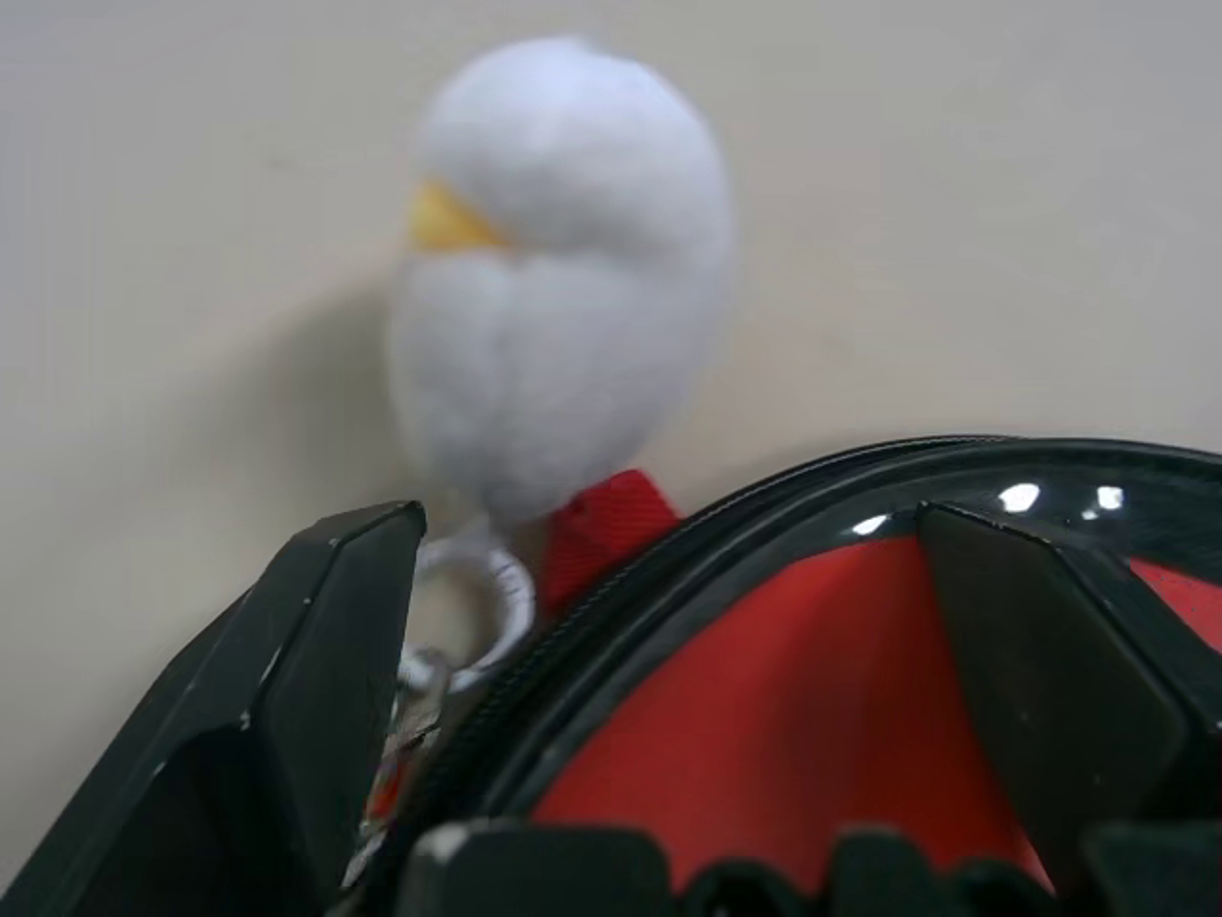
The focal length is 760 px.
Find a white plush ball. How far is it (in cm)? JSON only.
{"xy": [564, 268], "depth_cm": 8.4}
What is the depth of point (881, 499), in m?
0.110
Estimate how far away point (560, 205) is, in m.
0.082
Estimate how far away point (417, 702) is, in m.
0.102
